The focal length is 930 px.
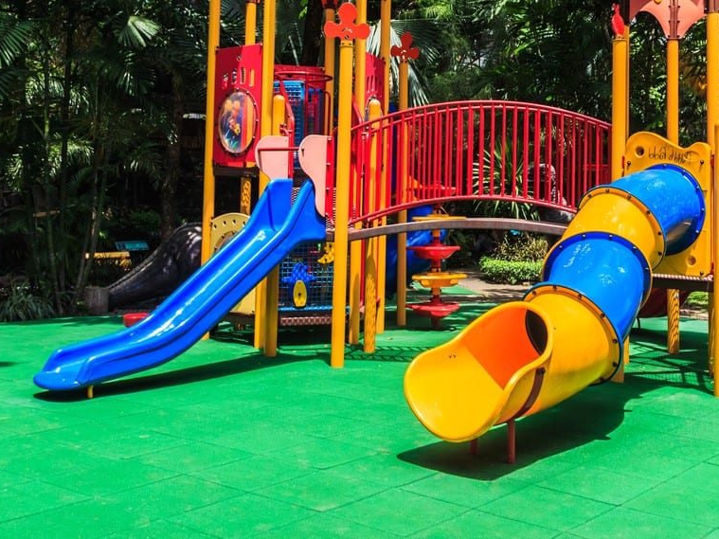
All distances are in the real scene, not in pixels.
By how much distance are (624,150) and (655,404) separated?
103 inches

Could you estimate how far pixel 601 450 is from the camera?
5.97 metres

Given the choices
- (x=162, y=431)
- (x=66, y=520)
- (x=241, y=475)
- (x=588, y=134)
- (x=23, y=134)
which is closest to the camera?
(x=66, y=520)

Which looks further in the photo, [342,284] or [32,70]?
[32,70]

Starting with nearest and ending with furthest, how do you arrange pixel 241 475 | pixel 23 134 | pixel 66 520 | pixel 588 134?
pixel 66 520 < pixel 241 475 < pixel 588 134 < pixel 23 134

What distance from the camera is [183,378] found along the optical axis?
28.5ft

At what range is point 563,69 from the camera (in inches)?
606

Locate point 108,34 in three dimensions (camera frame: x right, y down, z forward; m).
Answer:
(-3.54, -3.31, 13.20)

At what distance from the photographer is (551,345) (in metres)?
5.48

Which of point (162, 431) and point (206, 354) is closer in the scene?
point (162, 431)

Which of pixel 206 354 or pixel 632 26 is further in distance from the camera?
pixel 632 26

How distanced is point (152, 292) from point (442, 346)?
8769 mm

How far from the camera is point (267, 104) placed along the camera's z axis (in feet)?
33.9

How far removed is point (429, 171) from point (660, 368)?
316 cm

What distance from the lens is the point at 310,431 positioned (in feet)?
21.2

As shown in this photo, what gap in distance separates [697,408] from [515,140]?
320 centimetres

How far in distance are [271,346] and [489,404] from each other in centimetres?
471

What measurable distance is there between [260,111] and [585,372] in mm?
5894

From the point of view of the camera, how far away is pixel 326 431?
21.2ft

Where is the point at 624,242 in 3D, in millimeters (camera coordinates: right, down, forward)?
(2030, -203, 7064)

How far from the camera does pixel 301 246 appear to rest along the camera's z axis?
36.3 ft

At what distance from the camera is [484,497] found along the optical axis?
4.90 meters

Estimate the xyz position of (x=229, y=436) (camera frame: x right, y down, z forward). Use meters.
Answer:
(-0.88, 1.13, 6.32)
